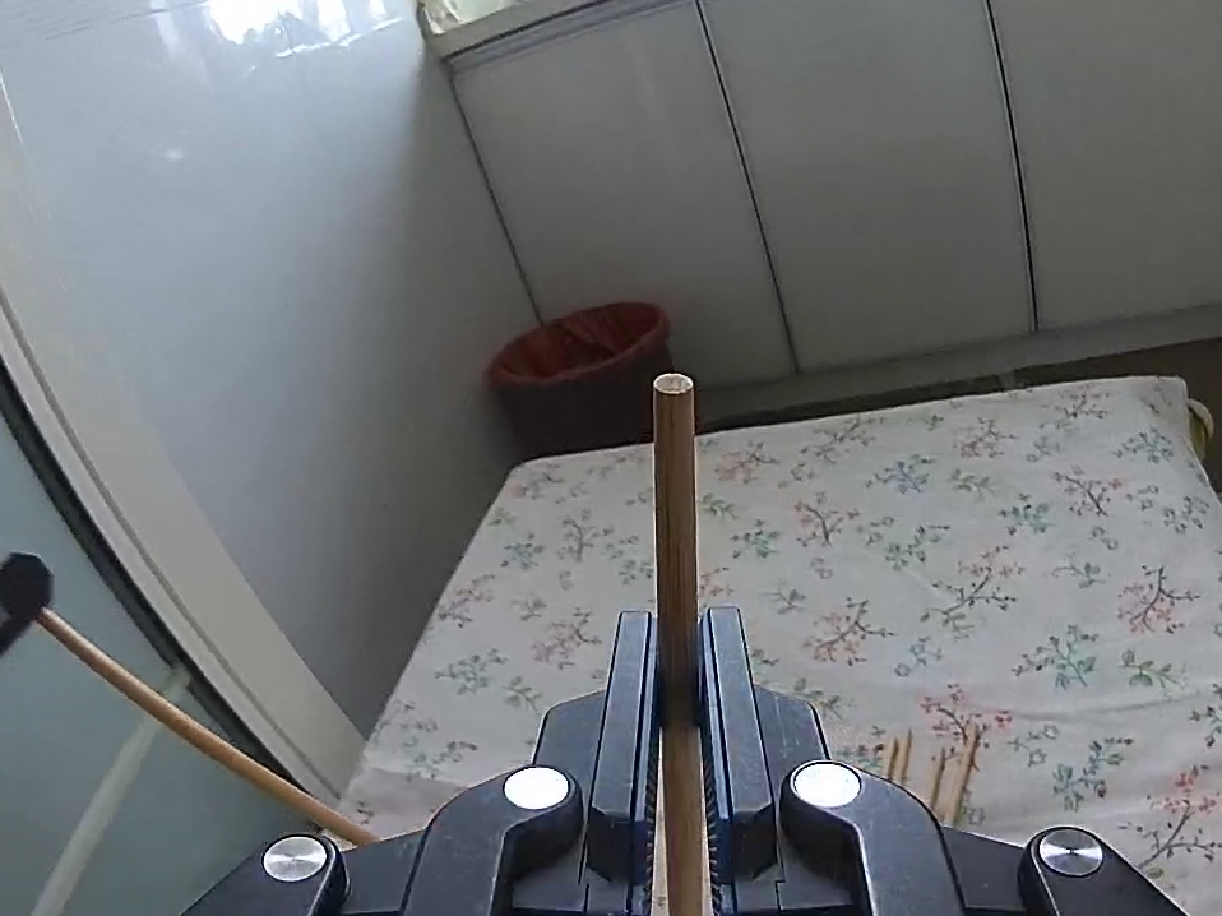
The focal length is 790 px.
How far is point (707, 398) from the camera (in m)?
1.311
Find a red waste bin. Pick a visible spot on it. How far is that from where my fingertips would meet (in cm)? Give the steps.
Where the fingertips would meet: pixel (689, 650), depth ≈ 12.9 cm
Red waste bin: pixel (575, 379), depth ≈ 98.5 cm
Ahead = object depth − fingertip depth = 98.5 − 12.9 = 85.6 cm
Right of the fingertips ≈ -13.6 cm
Down from the fingertips ≈ -10.5 cm
Straight-line distance = √(ahead² + right² + down²) = √(85.6² + (-13.6)² + (-10.5)²) = 87.3 cm
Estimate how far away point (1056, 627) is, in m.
0.431
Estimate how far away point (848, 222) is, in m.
1.119
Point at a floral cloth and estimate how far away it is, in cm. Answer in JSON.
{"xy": [1030, 569], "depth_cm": 47.8}
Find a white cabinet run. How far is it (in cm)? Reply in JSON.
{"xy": [1114, 10], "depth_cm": 87.2}
